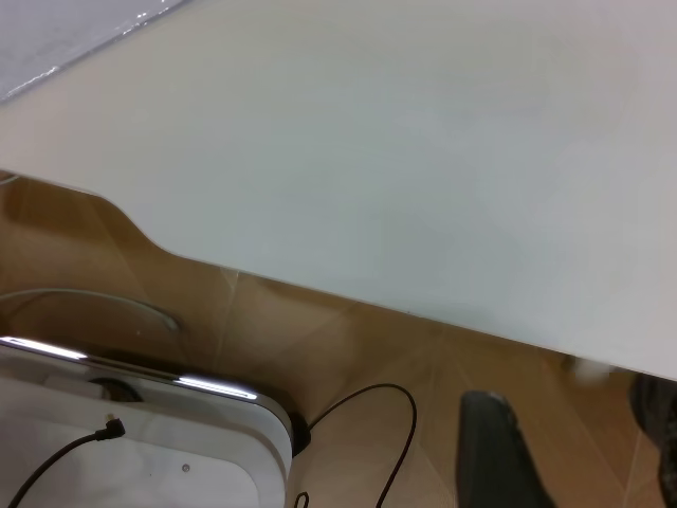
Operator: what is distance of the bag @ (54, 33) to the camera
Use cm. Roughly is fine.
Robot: 38 centimeters
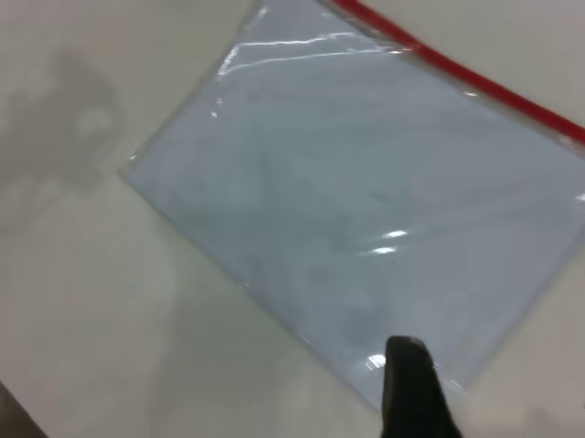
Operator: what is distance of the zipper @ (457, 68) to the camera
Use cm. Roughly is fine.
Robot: 39 centimeters
